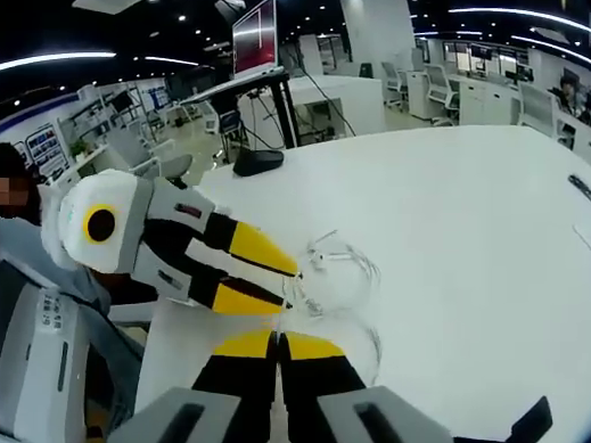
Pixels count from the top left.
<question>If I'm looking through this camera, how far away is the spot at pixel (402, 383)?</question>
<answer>128 millimeters, roughly.</answer>
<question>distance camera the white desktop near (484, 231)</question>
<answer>Looks like 222 millimeters.</answer>
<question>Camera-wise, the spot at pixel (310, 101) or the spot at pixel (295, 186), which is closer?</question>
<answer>That's the spot at pixel (295, 186).</answer>
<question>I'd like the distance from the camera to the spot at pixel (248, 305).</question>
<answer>Estimated at 142 millimeters.</answer>
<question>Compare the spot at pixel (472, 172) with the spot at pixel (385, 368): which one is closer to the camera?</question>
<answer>I'd say the spot at pixel (385, 368).</answer>
